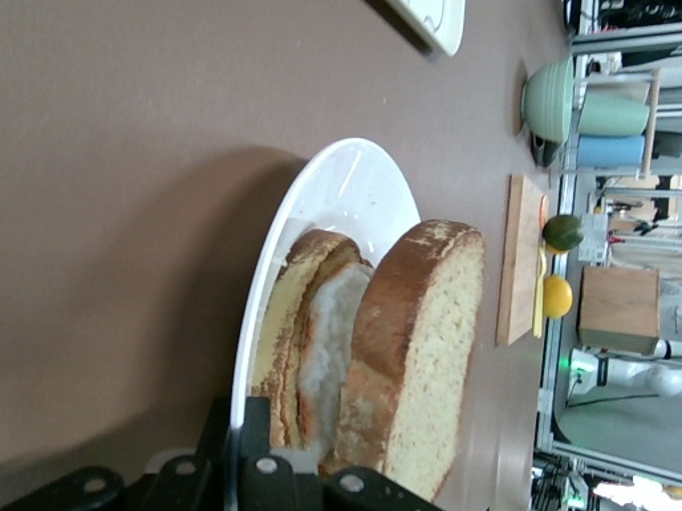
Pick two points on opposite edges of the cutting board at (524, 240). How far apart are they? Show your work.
Physical span ≈ 23.7 cm
Opposite edges: (516, 339), (530, 179)
Span in the image = √((530 - 516)² + (339 - 179)²) = 161 px
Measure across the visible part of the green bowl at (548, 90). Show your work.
Physical span ≈ 10.5 cm
Opposite edges: (547, 65), (547, 140)
Span in the image = 140 - 65 = 75 px
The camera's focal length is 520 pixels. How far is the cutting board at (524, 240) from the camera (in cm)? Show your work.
Depth = focal length · physical span / span in the image = 520 · 23.7 / 161 = 76.5 cm
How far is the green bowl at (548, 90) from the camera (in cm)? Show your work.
Depth = focal length · physical span / span in the image = 520 · 10.5 / 75 = 72.8 cm
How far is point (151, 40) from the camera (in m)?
0.159
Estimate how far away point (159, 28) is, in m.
0.162
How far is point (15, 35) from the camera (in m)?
0.123
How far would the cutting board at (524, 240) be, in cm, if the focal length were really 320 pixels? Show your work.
Depth = focal length · physical span / span in the image = 320 · 23.7 / 161 = 47.1 cm
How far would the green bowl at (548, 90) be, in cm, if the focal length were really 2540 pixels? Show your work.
Depth = focal length · physical span / span in the image = 2540 · 10.5 / 75 = 355.6 cm
